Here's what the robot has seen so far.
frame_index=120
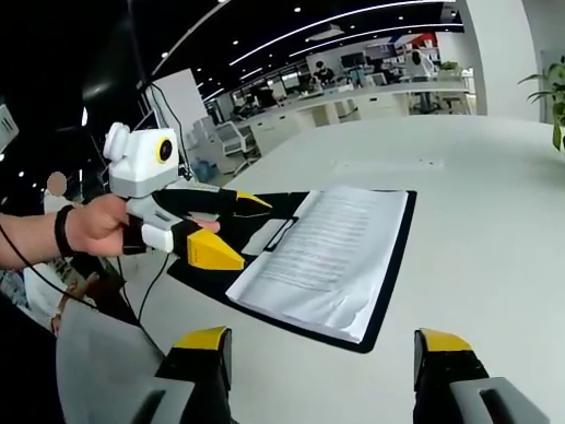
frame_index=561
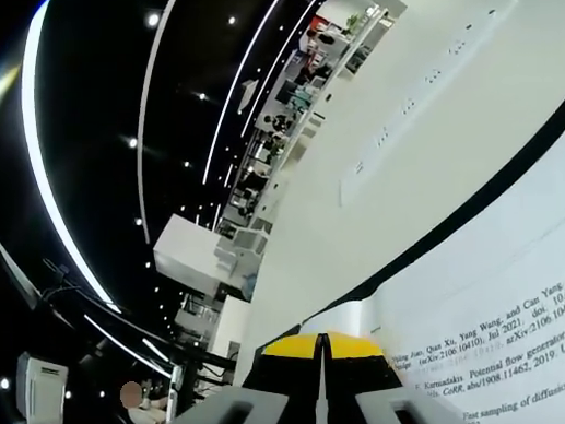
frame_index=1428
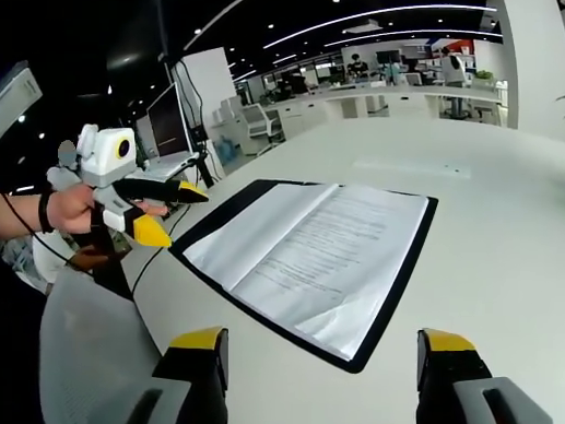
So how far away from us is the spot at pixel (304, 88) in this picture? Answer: It's roughly 459.9cm from the lens.
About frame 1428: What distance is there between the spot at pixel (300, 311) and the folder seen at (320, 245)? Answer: Close to 10.9cm.
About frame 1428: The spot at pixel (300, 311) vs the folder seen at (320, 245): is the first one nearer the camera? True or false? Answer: True.
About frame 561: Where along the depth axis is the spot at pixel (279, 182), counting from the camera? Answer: Roughly 254.3cm from the viewpoint.
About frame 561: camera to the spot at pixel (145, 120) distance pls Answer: It's about 253.4cm away.
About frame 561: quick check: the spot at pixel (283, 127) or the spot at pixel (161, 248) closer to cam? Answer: The spot at pixel (161, 248), it seems.
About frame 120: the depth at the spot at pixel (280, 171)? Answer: Roughly 76.0cm.
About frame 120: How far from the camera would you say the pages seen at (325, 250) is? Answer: It's about 33.3cm away.
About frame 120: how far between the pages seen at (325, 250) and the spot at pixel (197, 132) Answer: roughly 406.8cm
